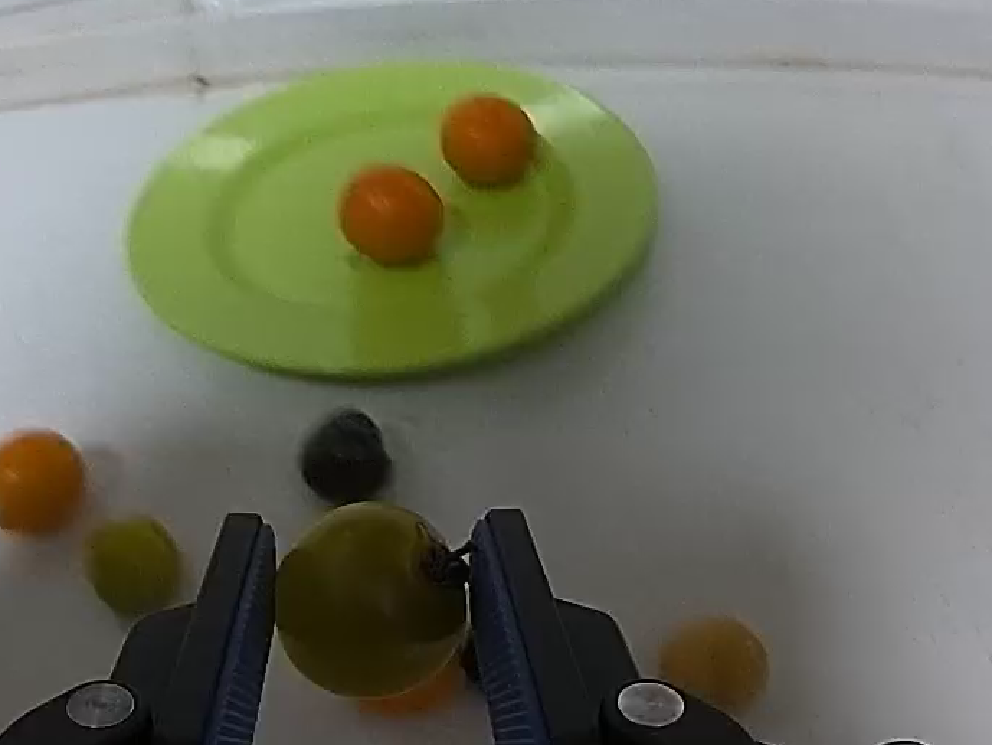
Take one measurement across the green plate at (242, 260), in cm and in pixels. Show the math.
True span ≈ 21.4 cm
Edges: (130, 258), (654, 181)
Span in pixels = √((654 − 130)² + (258 − 181)²) = 530 px
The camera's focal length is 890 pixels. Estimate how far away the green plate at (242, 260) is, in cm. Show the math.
Depth = focal length × true span / span in pixels = 890 × 21.4 / 530 = 35.9 cm
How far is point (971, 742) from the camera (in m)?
0.17
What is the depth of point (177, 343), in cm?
33.6
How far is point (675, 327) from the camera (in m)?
0.31
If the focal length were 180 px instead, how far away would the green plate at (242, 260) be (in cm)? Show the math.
Depth = focal length × true span / span in pixels = 180 × 21.4 / 530 = 7.3 cm
